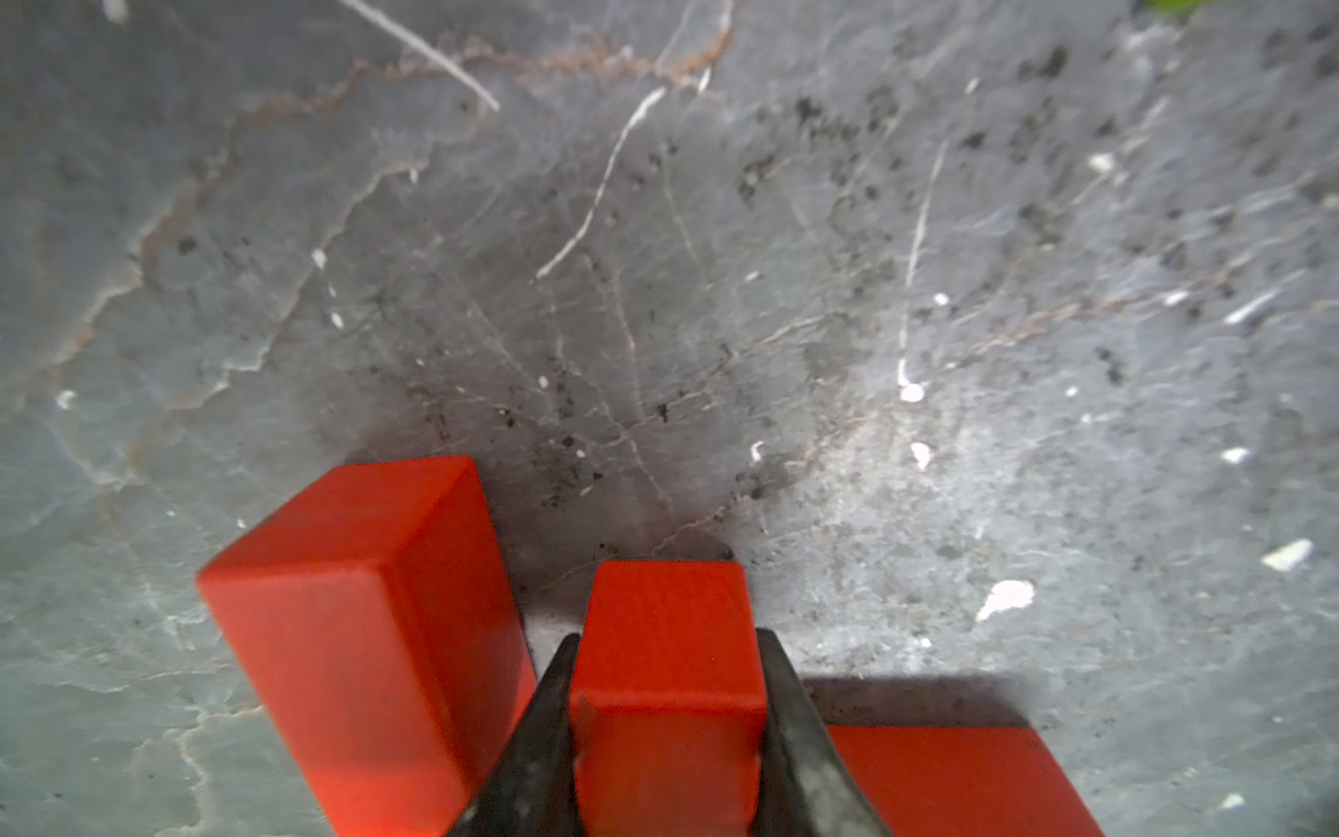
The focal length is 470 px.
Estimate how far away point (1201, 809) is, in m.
0.116
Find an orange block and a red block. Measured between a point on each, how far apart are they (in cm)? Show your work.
Orange block: at (946, 782), depth ≈ 9.9 cm
Red block: at (360, 597), depth ≈ 6.5 cm
Offset in the image plane ≈ 11.3 cm
Depth offset = 9.9 - 6.5 = 3.4 cm
Total distance = √(offset in the image plane² + depth offset²) = √(11.3² + 3.4²) = 11.8 cm
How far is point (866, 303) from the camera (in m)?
0.077
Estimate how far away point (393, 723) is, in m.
0.073
